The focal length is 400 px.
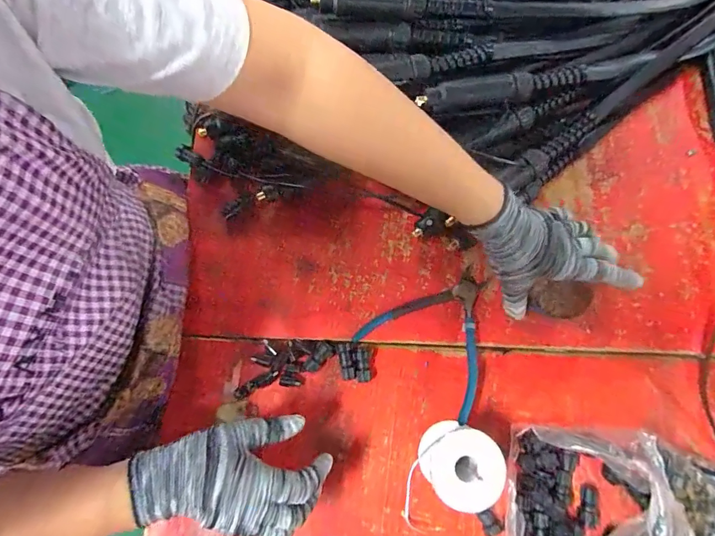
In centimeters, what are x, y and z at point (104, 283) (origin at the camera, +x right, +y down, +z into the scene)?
(-20.9, 1.3, 33.2)

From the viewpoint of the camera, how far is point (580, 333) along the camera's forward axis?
0.426 metres

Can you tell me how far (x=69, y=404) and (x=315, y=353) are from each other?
0.725ft

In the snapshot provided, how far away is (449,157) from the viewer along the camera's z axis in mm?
305

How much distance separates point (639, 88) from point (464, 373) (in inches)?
15.15

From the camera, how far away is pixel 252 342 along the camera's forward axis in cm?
43.5

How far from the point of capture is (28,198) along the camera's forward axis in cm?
22.2

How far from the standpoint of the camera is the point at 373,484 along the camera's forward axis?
0.396 m

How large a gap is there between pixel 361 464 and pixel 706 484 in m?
0.309

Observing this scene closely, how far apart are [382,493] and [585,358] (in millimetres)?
253

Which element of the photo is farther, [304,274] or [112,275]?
[304,274]

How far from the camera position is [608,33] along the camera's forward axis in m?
0.461

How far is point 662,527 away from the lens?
0.291 metres

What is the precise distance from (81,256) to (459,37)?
16.72 inches

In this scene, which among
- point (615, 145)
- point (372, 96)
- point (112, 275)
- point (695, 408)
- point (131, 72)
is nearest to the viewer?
point (131, 72)

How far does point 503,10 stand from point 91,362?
21.47 inches

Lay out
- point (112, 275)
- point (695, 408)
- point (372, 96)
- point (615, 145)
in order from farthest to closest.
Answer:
point (615, 145) → point (695, 408) → point (112, 275) → point (372, 96)

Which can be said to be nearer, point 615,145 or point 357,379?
point 357,379

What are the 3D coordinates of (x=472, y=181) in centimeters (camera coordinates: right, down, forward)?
(9.0, -6.8, 31.3)

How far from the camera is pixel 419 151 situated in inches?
11.95

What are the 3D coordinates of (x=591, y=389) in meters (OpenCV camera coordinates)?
(0.243, 0.126, 0.420)

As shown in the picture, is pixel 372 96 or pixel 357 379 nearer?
pixel 372 96

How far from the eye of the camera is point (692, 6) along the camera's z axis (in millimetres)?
473
